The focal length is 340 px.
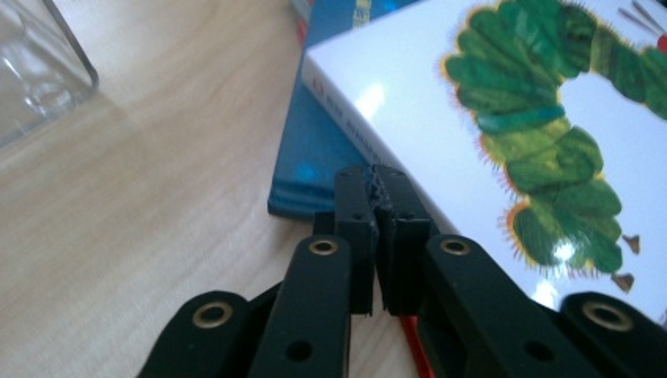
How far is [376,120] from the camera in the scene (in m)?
0.111

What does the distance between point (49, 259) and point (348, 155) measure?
0.110 meters

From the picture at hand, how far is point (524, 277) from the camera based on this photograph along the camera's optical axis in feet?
0.280

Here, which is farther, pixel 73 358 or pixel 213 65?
pixel 213 65

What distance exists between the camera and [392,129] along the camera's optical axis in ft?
0.363

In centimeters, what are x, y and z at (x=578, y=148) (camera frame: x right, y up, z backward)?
(8.6, 1.4, -11.8)

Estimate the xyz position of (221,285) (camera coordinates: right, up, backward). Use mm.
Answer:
(-40, -35, -122)

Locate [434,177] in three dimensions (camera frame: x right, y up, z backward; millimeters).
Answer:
(32, 3, -106)

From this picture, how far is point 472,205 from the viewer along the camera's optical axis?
10.4 centimetres

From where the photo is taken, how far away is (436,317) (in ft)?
0.235

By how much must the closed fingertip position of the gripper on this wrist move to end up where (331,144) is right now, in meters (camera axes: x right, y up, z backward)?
(-0.011, 0.022, -0.008)

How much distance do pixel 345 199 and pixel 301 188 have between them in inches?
1.16

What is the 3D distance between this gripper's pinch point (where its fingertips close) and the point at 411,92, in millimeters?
44

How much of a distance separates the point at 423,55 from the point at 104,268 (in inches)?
5.41

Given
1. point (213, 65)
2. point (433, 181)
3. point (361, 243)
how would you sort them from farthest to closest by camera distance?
point (213, 65), point (433, 181), point (361, 243)

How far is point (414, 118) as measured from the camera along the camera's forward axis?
0.113 metres

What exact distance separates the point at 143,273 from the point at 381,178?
0.298ft

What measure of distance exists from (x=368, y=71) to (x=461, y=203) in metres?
0.055

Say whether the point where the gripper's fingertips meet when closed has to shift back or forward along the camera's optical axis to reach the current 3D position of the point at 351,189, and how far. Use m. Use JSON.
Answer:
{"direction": "back", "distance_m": 0.023}

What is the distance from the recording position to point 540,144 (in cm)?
11.6

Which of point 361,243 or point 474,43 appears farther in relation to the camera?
point 474,43

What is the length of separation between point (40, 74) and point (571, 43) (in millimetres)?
224

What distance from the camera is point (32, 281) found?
0.114 meters

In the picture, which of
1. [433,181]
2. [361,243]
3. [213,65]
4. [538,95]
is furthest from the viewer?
[213,65]

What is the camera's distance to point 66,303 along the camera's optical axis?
113mm

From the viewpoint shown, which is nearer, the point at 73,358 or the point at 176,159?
the point at 73,358

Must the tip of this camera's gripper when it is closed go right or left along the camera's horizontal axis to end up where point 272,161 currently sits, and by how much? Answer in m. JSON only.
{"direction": "left", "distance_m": 0.036}
